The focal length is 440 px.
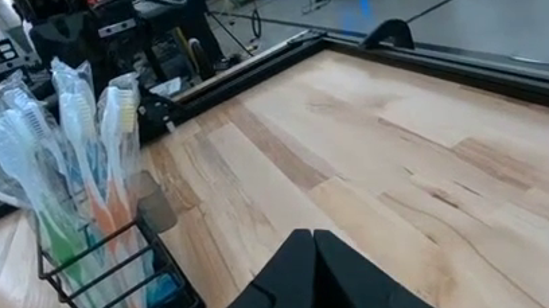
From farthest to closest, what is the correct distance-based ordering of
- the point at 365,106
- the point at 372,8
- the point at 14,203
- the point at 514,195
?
the point at 372,8 > the point at 365,106 > the point at 14,203 > the point at 514,195

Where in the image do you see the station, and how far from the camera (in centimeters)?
(111,272), 29.4 centimeters

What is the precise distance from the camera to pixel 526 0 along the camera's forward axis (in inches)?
119.06

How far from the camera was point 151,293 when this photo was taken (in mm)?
322

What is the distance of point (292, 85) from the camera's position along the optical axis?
70.4cm

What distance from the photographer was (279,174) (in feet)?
1.591

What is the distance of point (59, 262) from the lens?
0.941ft

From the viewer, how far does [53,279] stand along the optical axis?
0.939 feet

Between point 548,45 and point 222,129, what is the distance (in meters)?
2.419

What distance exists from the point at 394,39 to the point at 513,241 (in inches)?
17.60

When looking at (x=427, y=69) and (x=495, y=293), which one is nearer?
(x=495, y=293)

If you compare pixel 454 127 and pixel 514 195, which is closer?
pixel 514 195

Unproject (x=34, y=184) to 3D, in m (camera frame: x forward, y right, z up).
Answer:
(0.275, -0.153, -0.020)

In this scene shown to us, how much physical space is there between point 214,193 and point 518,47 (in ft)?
8.402

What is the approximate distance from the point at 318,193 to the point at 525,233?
185mm

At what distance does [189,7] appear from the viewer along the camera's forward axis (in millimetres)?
1194

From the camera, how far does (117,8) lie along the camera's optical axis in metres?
0.562

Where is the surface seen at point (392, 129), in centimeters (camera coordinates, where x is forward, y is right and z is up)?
(47.5, 12.7, 2.6)
